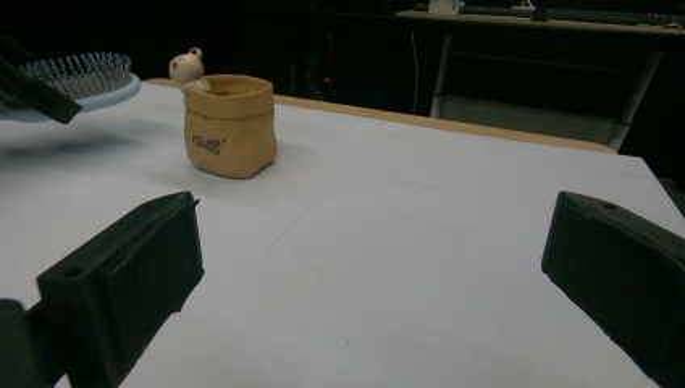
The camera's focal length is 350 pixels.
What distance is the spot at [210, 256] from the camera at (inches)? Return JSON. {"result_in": 9.1}
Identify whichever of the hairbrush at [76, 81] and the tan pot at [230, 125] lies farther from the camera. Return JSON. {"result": "hairbrush"}
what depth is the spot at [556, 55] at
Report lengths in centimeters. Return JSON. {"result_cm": 146.1}
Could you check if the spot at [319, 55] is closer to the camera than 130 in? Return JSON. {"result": true}
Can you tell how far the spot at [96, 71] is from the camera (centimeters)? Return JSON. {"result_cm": 35.5}
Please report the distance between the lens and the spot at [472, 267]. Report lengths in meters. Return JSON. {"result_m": 0.224}
